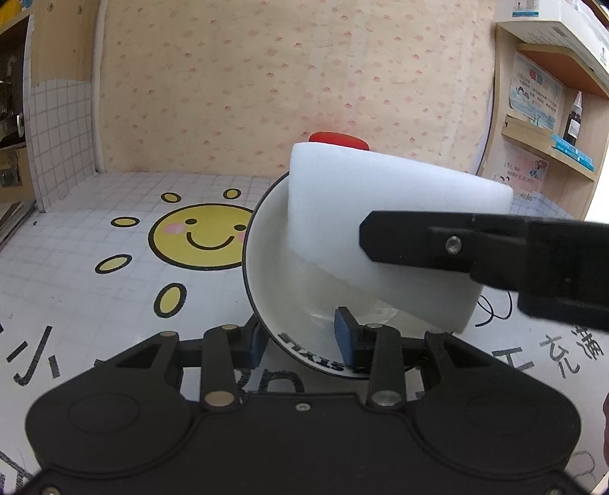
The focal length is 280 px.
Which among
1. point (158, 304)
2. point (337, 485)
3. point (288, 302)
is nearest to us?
point (337, 485)

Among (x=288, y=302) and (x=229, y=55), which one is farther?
(x=229, y=55)

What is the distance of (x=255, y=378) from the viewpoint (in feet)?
0.438

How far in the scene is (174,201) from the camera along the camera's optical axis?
28.1cm

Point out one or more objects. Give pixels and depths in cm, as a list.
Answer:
- white bowl [281, 274]: 12.7 cm
- counter [95, 297]: 15.3 cm

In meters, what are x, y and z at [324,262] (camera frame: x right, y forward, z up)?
(0.009, 0.117, -0.005)

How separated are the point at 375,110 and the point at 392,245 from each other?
0.309m

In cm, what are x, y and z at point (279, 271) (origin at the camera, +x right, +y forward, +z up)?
(-1.0, 12.6, -1.0)

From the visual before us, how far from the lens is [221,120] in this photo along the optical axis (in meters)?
0.326

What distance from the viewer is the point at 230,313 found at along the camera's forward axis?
16.8 cm

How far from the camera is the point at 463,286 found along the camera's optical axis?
8.6 cm

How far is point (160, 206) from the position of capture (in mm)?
270

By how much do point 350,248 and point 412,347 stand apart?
0.044 metres

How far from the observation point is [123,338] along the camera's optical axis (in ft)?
0.440

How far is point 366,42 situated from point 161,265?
0.335 m

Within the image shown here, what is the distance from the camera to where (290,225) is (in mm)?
128

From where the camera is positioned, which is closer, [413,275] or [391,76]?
[413,275]

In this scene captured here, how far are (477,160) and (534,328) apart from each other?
28.7 cm
